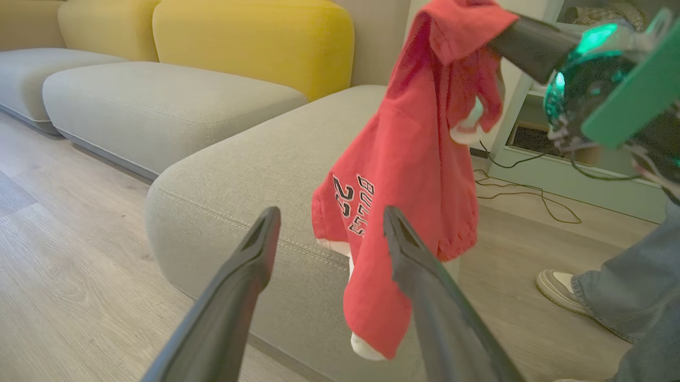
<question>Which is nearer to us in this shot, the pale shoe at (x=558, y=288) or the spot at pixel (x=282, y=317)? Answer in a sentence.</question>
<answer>Of the pale shoe at (x=558, y=288) and the spot at pixel (x=282, y=317), the camera is closer to the spot at pixel (x=282, y=317).</answer>
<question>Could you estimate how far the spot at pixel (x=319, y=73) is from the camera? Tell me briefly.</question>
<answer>The depth of the spot at pixel (x=319, y=73) is 109.5 cm.</answer>
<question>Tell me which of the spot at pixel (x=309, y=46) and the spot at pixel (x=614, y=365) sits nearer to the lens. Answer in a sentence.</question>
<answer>Between the spot at pixel (x=309, y=46) and the spot at pixel (x=614, y=365), the lens is nearest to the spot at pixel (x=614, y=365).</answer>
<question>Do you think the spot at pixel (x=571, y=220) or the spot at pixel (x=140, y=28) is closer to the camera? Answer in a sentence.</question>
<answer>Of the spot at pixel (x=571, y=220) and the spot at pixel (x=140, y=28), the camera is closer to the spot at pixel (x=571, y=220).</answer>
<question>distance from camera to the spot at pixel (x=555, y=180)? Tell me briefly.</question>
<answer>The depth of the spot at pixel (x=555, y=180) is 117.6 cm.</answer>
